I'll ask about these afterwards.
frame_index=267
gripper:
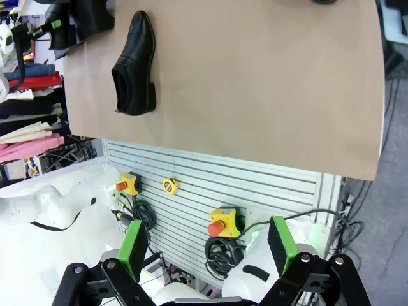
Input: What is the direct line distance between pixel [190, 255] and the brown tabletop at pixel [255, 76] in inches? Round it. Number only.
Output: 30
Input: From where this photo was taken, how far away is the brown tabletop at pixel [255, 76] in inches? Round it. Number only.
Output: 16
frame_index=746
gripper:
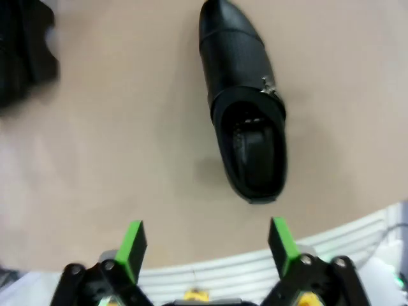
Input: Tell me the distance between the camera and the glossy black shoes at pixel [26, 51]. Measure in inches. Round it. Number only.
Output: 10
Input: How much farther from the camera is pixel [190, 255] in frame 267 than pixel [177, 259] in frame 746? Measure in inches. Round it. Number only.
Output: 22
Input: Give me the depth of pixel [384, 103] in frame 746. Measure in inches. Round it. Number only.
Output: 11
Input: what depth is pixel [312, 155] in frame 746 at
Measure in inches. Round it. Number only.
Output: 12
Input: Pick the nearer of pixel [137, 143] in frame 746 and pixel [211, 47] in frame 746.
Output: pixel [211, 47] in frame 746
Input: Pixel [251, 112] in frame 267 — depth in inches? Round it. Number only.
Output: 17
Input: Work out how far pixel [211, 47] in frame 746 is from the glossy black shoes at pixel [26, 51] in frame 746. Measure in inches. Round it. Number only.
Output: 12
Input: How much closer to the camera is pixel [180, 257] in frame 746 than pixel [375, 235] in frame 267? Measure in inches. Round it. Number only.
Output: 26
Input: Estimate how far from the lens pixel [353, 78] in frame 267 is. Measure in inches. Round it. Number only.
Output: 12
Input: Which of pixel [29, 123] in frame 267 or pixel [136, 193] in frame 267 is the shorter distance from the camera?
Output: pixel [136, 193] in frame 267
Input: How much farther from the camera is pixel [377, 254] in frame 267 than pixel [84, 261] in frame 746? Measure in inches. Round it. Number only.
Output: 25
